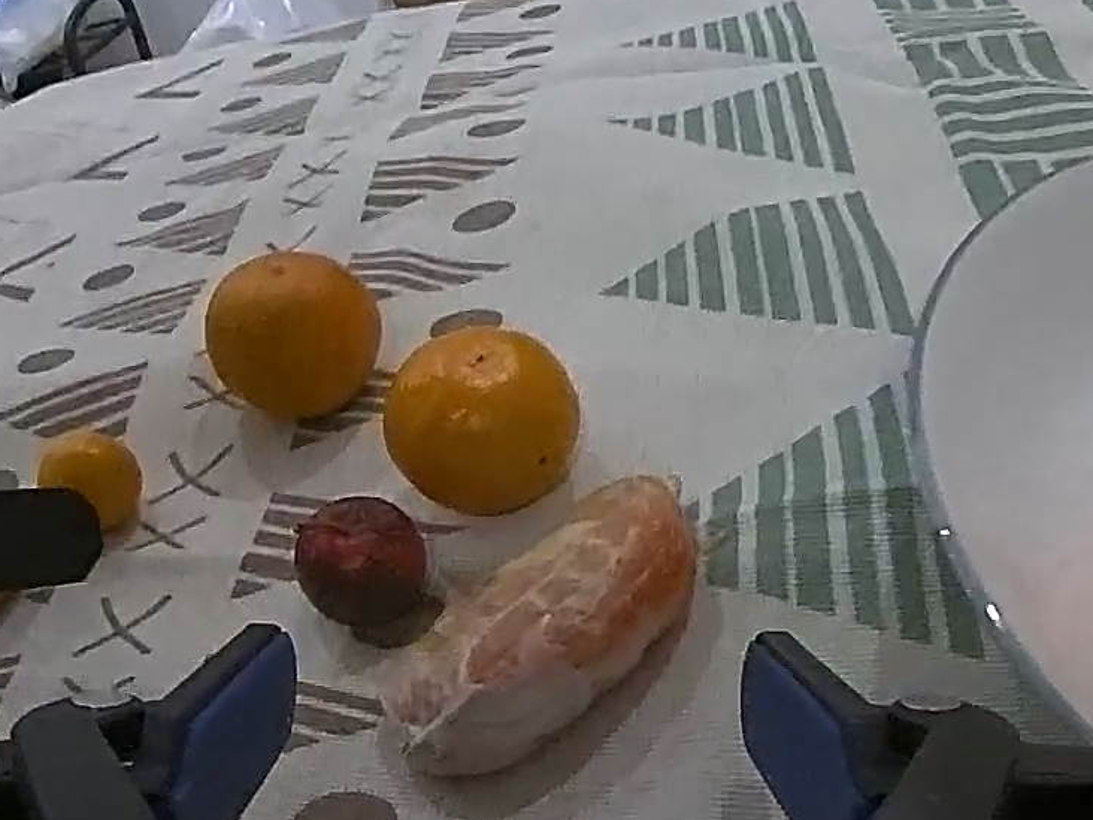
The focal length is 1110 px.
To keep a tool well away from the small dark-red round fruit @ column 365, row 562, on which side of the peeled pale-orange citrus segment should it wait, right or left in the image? right
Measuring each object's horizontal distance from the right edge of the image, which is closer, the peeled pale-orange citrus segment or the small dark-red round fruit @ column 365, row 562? the peeled pale-orange citrus segment
